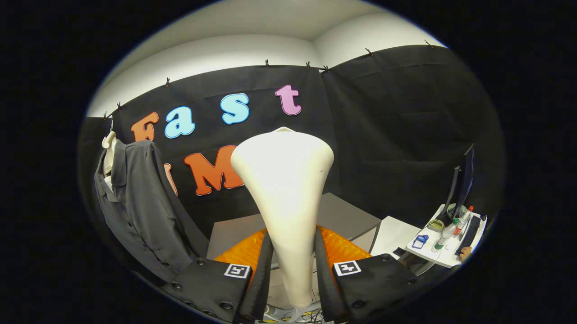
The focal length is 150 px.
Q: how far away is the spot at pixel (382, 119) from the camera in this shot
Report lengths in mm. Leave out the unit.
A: 949
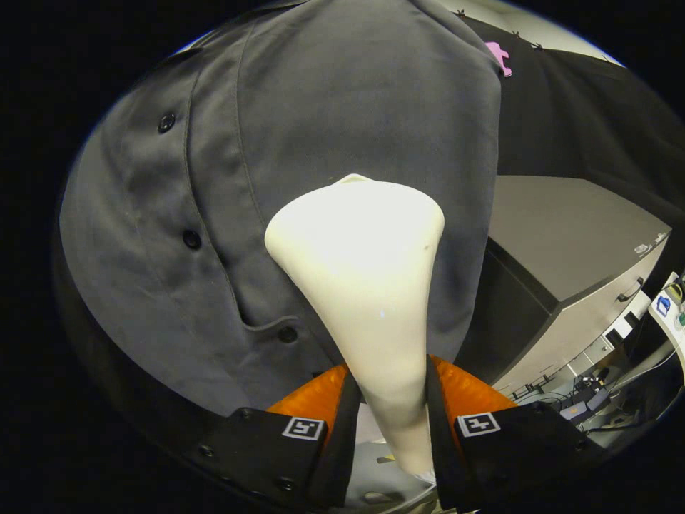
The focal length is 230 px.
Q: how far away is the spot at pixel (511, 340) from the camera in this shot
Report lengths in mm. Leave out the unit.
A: 169
